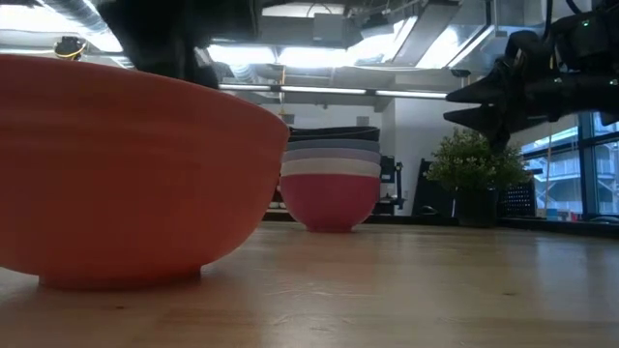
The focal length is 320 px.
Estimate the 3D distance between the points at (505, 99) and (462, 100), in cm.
5.1
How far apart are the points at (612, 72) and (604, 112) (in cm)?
5.4
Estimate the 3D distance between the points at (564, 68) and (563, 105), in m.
0.084
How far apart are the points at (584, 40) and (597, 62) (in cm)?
3.8
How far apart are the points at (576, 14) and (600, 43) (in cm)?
5.0
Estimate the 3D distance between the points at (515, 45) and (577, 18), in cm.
12.3
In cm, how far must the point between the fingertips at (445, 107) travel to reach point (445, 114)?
1.7
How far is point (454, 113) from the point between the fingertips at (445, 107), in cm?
2.2
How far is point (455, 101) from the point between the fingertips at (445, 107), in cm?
2.4
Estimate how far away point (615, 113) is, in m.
0.408
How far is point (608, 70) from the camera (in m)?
0.408
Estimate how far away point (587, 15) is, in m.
0.417
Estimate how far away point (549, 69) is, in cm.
43.7
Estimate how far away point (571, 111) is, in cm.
42.7
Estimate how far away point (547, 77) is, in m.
0.423
